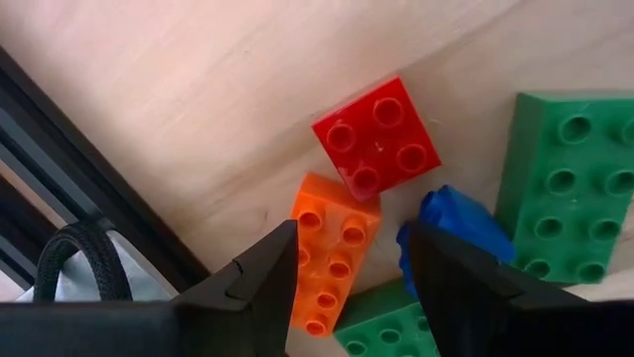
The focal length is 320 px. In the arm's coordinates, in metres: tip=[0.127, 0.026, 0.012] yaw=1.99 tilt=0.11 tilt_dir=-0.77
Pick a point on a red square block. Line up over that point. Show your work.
Red square block: pixel (376, 134)
Spot straight below the gripper: (349, 227)
Gap right in the image ≈ 0.007 m
Gap up in the image ≈ 0.034 m
Image right, in the arm's axes = (cos(yaw), sin(yaw)) = (cos(1.99), sin(1.99)) = (-0.407, 0.913)
Image up, in the arm's axes = (-sin(yaw), cos(yaw)) = (-0.913, -0.407)
Move = gap right × image right + gap up × image up = 0.007 × (-0.407, 0.913) + 0.034 × (-0.913, -0.407) = (-0.034, -0.007) m
Target = tip + move = (0.127, 0.026) + (-0.034, -0.007) = (0.093, 0.019) m
Distance to move = √((-0.034)² + (-0.007)²) = 0.035 m
Lined up before the move (within 0.02 m)? 0.035 ≥ 0.02, so no
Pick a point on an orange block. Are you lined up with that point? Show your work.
Orange block: pixel (308, 238)
Spot straight below the gripper: (349, 227)
Gap right in the image ≈ -0.015 m
Gap up in the image ≈ -0.007 m
Image right, in the arm's axes = (cos(yaw), sin(yaw)) = (cos(1.99), sin(1.99)) = (-0.407, 0.913)
Image up, in the arm's axes = (-sin(yaw), cos(yaw)) = (-0.913, -0.407)
Move = gap right × image right + gap up × image up = -0.015 × (-0.407, 0.913) + (-0.007) × (-0.913, -0.407) = (0.012, -0.011) m
Target = tip + move = (0.127, 0.026) + (0.012, -0.011) = (0.139, 0.015) m
Distance to move = √(0.012² + (-0.011)²) = 0.016 m
Lined up (within 0.02 m)? 0.016 < 0.02, so yes
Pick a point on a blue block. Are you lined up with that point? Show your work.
Blue block: pixel (456, 220)
Spot straight below the gripper: (349, 227)
Gap right in the image ≈ 0.035 m
Gap up in the image ≈ 0.007 m
Image right, in the arm's axes = (cos(yaw), sin(yaw)) = (cos(1.99), sin(1.99)) = (-0.407, 0.913)
Image up, in the arm's axes = (-sin(yaw), cos(yaw)) = (-0.913, -0.407)
Move = gap right × image right + gap up × image up = 0.035 × (-0.407, 0.913) + 0.007 × (-0.913, -0.407) = (-0.021, 0.029) m
Target = tip + move = (0.127, 0.026) + (-0.021, 0.029) = (0.106, 0.055) m
Distance to move = √((-0.021)² + 0.029²) = 0.036 m
Lined up (within 0.02 m)? 0.036 ≥ 0.02, so no
